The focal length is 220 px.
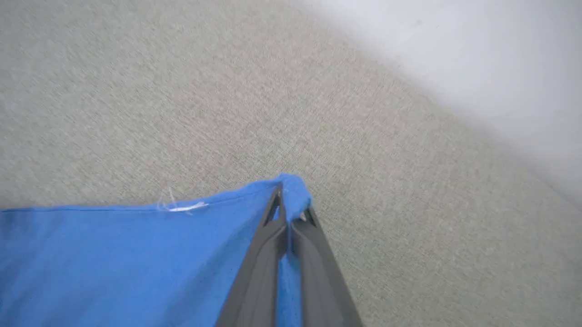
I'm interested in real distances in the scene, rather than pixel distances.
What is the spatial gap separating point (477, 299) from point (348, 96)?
0.199m

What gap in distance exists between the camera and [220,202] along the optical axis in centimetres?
16.0

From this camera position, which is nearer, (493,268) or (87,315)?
(87,315)

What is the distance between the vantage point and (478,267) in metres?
0.179

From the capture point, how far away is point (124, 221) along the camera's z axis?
149 mm

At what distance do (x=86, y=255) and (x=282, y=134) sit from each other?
0.511ft

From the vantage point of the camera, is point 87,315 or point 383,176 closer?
point 87,315

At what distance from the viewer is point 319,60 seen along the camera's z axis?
0.211m

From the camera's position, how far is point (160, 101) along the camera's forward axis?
17.6 centimetres

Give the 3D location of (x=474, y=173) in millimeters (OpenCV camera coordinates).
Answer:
(173, 10, 204)

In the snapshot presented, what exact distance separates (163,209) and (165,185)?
0.058ft

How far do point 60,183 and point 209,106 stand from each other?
117 millimetres

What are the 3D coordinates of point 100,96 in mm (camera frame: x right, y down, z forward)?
(-147, -52, 170)

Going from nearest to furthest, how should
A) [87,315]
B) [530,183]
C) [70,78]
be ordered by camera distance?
[87,315], [70,78], [530,183]

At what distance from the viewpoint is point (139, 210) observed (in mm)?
153

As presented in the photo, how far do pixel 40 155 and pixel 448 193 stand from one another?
322mm

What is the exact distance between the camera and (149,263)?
142 millimetres

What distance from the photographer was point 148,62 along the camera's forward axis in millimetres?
183

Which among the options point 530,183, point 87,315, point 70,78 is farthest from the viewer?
point 530,183

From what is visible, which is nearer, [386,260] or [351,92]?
[386,260]

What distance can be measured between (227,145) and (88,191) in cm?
10.1

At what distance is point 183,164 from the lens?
167 millimetres

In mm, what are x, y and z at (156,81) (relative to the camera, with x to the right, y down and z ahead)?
(-107, -66, 180)
